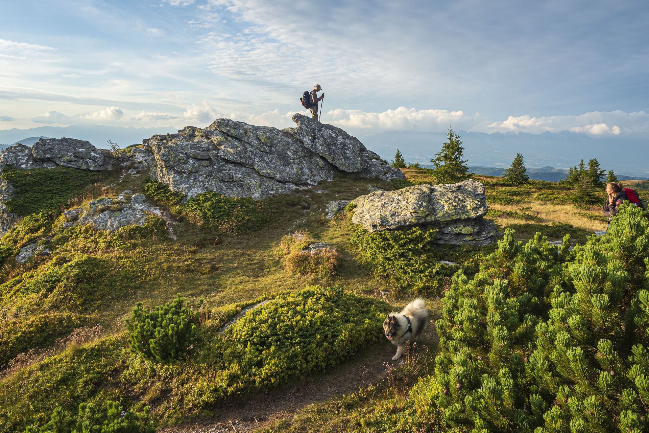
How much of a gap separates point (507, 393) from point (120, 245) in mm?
16540

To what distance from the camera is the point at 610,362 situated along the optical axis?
3186mm

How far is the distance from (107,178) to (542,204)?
126 ft

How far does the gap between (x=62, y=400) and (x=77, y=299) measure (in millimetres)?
6054

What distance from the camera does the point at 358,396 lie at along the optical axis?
6.39 m

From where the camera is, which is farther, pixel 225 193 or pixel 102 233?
pixel 225 193

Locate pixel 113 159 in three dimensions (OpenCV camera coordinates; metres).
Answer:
(-18.84, -5.12, 25.30)

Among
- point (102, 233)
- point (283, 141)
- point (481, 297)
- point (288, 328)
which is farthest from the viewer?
point (283, 141)

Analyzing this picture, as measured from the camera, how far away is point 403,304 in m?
10.7

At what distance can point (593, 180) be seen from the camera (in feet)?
133

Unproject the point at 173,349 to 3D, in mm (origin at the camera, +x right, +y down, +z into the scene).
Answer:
(-3833, 3377, 7203)

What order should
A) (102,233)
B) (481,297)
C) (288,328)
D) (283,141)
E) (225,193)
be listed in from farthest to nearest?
(283,141) → (225,193) → (102,233) → (288,328) → (481,297)

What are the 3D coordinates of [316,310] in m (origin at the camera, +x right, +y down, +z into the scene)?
(-0.25, 2.85, 8.55)

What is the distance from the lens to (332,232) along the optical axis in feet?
56.0

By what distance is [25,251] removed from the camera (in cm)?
1445

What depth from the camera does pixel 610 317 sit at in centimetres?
341

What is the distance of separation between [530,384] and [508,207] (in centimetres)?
2483

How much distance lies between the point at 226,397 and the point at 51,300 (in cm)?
941

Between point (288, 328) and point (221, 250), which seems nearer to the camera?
point (288, 328)

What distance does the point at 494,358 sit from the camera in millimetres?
4324

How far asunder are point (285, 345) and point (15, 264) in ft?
50.7

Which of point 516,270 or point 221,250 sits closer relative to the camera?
point 516,270

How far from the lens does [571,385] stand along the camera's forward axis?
3.57m
